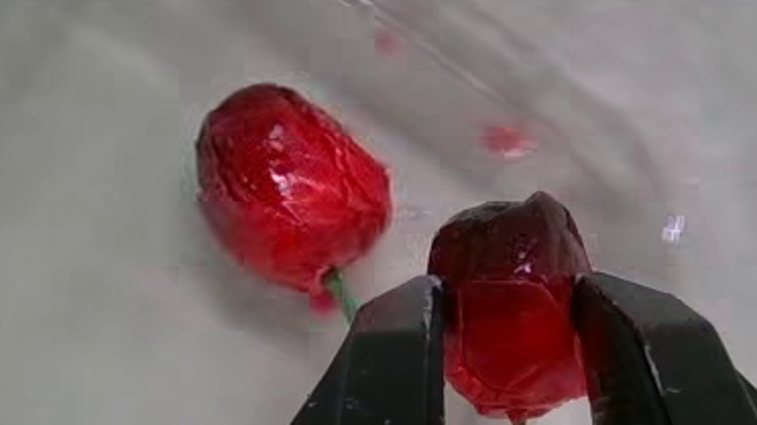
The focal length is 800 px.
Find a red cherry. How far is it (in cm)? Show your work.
Position in the image: (292, 192)
Opposite edges: (201, 124), (365, 251)
Size in the image = √((365 − 201)² + (251 − 124)²) = 207 px
True size ≈ 3.2 cm
Distance from the camera = focal length × true size / size in the image = 800 × 3.2 / 207 = 12.4 cm
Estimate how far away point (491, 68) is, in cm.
15.2
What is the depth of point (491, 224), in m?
0.109
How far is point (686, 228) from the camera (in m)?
0.158
